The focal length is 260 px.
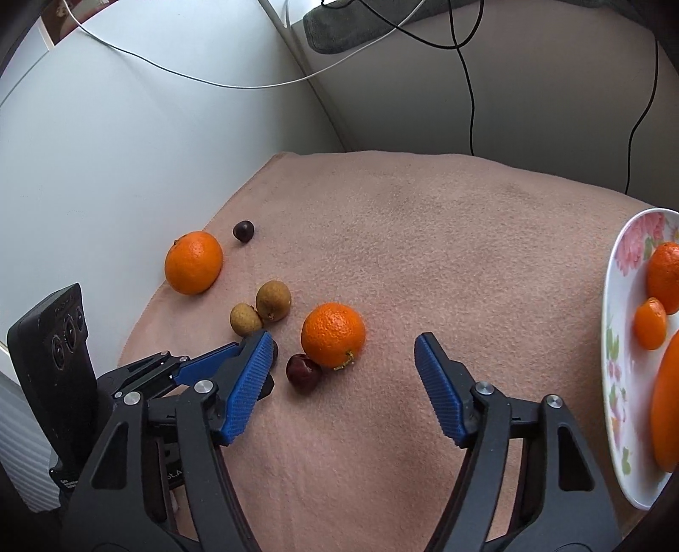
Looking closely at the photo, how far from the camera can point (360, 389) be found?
5.39 inches

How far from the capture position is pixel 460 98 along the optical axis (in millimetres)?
262

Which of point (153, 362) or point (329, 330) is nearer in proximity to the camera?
point (329, 330)

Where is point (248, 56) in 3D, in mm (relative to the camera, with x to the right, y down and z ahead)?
(-140, -319, 279)

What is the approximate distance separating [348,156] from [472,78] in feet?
0.63

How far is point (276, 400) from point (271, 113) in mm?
391

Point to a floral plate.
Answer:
(615, 340)

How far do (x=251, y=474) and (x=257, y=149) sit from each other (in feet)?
1.29

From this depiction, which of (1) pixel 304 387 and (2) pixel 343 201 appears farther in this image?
(2) pixel 343 201

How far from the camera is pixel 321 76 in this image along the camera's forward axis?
0.35 meters

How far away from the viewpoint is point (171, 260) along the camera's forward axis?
0.23 m

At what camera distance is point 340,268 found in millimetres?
195

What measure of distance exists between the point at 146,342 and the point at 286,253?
222 millimetres

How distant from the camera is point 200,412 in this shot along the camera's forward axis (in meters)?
0.06

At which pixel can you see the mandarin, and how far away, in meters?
(333, 333), 0.133 meters

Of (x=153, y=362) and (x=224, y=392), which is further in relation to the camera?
(x=153, y=362)

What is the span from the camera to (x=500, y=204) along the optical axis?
163mm

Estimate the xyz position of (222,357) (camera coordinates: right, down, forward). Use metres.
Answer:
(-0.085, 0.064, 0.166)

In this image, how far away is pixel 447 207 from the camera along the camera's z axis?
18.2 cm
